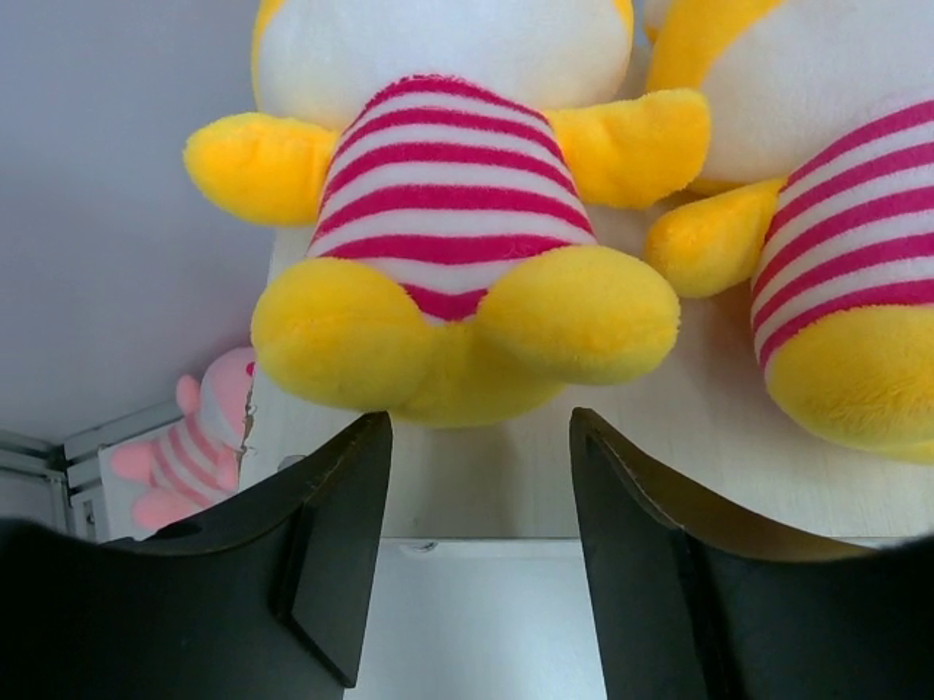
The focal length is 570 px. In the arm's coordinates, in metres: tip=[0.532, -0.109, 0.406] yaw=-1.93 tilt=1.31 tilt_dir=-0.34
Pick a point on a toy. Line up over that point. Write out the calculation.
Toy: at (190, 470)
Going straight down, the gripper lands at: (484, 453)
Offset right in the image ≈ -0.262 m
Offset up in the image ≈ 0.062 m (as if seen from straight overhead; perspective puts the point's pixel below the landing spot)
Image right, in the arm's axes = (cos(yaw), sin(yaw)) = (cos(-1.93), sin(-1.93)) = (-0.352, -0.936)
Image up, in the arm's axes = (-sin(yaw), cos(yaw)) = (0.936, -0.352)
Move = offset right × image right + offset up × image up = -0.262 × (-0.352, -0.936) + 0.062 × (0.936, -0.352) = (0.150, 0.223) m
Target = tip + move = (0.532, -0.109) + (0.150, 0.223) = (0.682, 0.114) m
Distance to move = √(0.150² + 0.223²) = 0.269 m
Lined up to begin with (within 0.02 m)? 0.269 ≥ 0.02, so no
